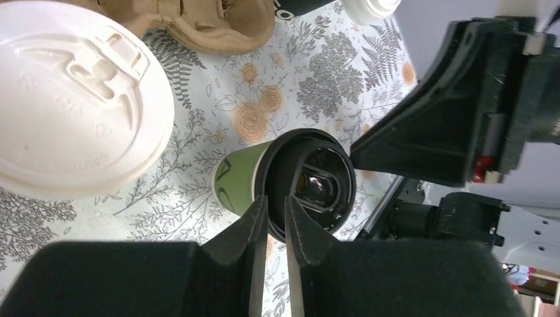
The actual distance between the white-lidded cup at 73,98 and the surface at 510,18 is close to 23 centimetres.
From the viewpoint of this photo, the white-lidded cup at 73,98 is 12 centimetres away.
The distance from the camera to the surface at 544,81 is 15 centimetres.
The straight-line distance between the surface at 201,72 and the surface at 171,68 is 3 centimetres.
